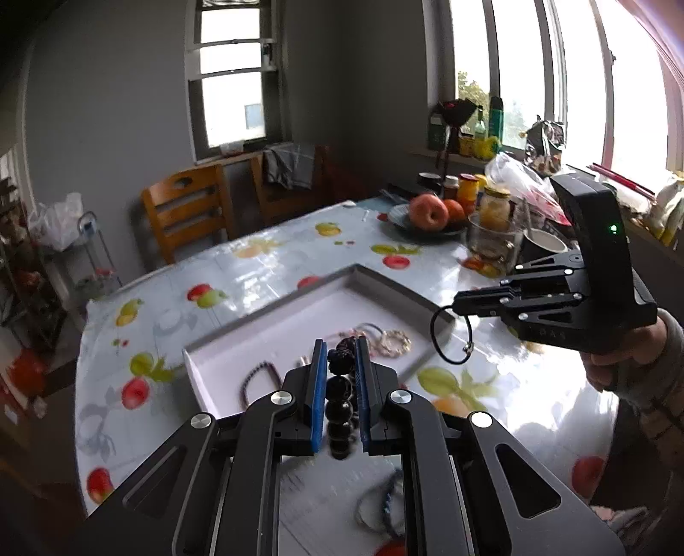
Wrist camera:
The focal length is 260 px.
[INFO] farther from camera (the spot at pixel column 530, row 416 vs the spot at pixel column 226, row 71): the spot at pixel column 226, row 71
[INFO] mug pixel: column 543, row 244
